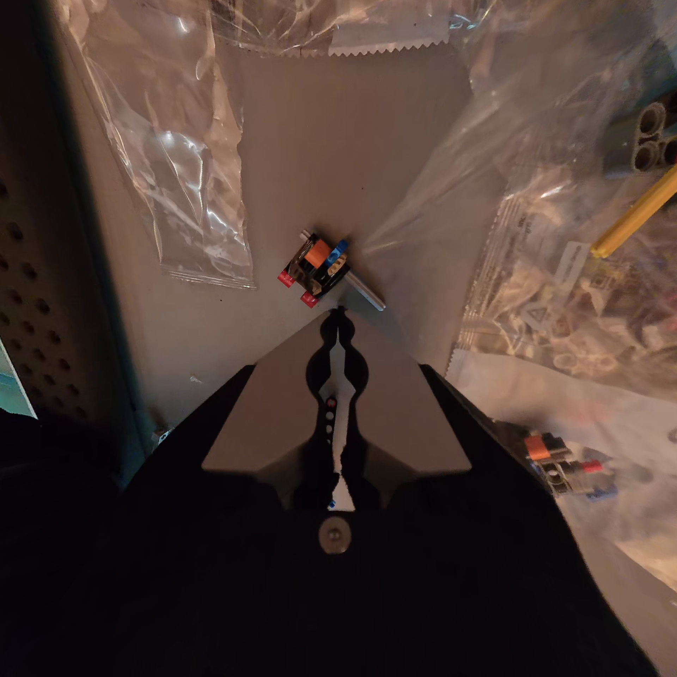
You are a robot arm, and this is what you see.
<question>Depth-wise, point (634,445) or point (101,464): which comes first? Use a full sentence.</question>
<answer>Of point (634,445) and point (101,464), the shallower in depth is point (634,445).</answer>
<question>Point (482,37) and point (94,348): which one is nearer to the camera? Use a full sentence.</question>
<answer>Measured from the camera, the closer of point (482,37) and point (94,348) is point (482,37).</answer>
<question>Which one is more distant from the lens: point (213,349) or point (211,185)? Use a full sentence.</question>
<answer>In this photo, of point (213,349) and point (211,185), the more distant one is point (213,349).</answer>
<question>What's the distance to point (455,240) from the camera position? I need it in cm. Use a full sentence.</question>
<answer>The z-distance from the camera to point (455,240) is 12.7 cm.</answer>
